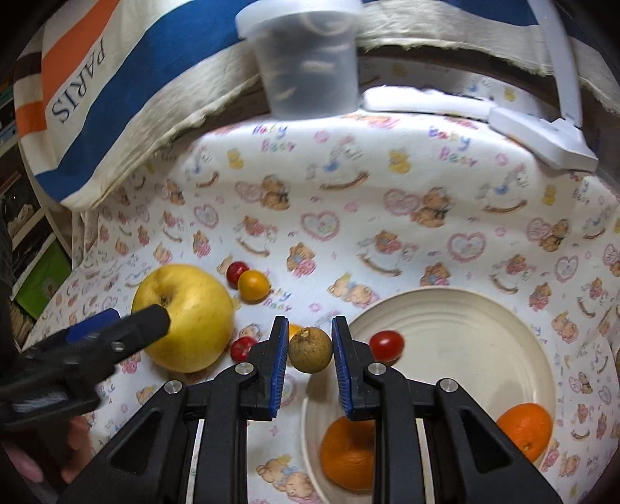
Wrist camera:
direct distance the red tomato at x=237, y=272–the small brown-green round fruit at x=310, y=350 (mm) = 140
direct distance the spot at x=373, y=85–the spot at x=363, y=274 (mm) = 205
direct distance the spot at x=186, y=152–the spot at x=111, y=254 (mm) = 309
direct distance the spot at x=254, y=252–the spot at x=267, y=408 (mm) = 203
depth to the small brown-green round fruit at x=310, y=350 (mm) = 113
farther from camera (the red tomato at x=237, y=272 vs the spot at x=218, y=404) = red tomato at x=237, y=272
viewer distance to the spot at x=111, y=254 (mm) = 336
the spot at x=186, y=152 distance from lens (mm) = 194
